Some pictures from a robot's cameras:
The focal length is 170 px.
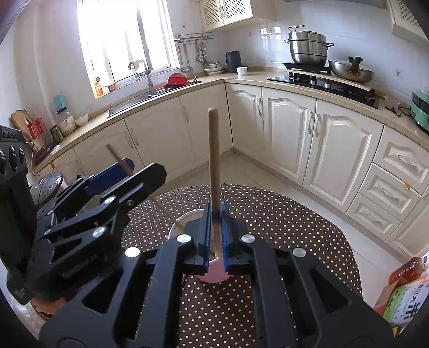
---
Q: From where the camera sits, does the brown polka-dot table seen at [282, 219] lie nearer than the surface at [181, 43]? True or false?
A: true
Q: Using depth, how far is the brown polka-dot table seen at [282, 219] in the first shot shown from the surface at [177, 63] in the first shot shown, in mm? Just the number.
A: 1858
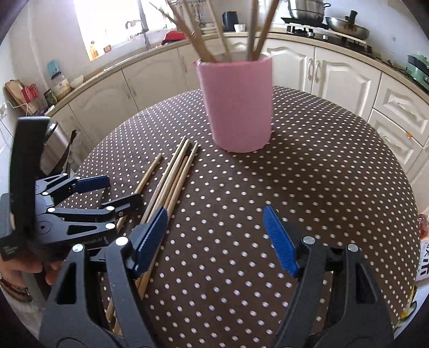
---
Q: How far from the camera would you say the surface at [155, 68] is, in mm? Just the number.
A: 1023
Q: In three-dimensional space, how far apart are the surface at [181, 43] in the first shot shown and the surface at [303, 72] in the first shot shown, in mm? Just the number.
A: 1396
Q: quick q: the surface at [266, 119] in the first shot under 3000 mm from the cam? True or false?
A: true
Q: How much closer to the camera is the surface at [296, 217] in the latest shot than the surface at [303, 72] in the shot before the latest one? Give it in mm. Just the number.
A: 668
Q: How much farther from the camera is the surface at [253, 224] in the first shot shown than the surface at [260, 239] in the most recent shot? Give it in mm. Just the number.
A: 178
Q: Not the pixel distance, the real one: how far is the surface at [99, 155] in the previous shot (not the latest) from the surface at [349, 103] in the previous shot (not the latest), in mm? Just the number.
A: 1580
